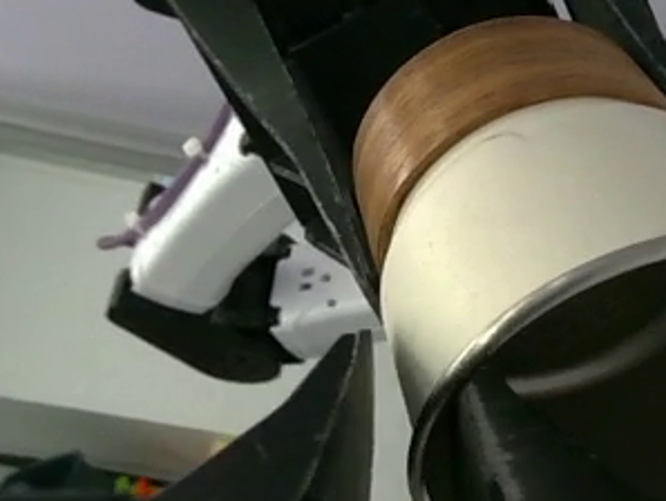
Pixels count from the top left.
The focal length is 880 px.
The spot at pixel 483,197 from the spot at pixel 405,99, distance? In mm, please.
distance from the spot at pixel 483,197 to the spot at pixel 405,99 is roughly 39 mm
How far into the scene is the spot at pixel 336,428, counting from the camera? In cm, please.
Measured from the camera, the spot at pixel 336,428 is 10.0 cm away.
